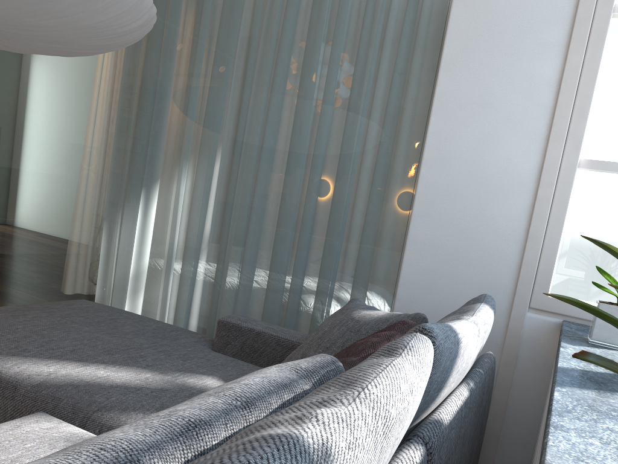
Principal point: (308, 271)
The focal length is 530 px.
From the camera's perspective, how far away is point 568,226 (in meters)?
26.4

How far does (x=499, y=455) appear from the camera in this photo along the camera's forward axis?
205 centimetres

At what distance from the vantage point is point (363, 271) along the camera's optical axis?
7.44 feet

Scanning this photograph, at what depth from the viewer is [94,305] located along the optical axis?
252 centimetres

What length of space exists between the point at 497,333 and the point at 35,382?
5.23 feet

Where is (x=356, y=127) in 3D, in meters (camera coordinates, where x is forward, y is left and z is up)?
(2.26, -0.20, 0.61)

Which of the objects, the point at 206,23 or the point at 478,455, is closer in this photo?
the point at 478,455

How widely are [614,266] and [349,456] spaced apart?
96.3 ft

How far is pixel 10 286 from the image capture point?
130 inches

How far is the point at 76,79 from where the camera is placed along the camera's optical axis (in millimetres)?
2983

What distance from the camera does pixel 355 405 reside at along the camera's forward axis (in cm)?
59

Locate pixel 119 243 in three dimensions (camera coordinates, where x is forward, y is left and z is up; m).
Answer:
(2.88, 1.03, 0.15)

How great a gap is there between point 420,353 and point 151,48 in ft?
8.23

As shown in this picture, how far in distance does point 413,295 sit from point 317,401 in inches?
63.1

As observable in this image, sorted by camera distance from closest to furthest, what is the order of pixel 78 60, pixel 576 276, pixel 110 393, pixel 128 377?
pixel 110 393 < pixel 128 377 < pixel 78 60 < pixel 576 276

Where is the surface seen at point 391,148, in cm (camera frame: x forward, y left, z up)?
(219, -34, 51)

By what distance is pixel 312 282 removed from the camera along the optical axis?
238 centimetres

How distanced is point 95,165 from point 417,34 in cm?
184

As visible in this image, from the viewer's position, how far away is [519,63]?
1969 millimetres

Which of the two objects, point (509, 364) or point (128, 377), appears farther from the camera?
point (509, 364)

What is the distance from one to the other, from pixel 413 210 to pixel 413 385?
152 cm

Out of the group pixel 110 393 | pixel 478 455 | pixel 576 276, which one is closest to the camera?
pixel 110 393

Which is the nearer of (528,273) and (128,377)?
(128,377)
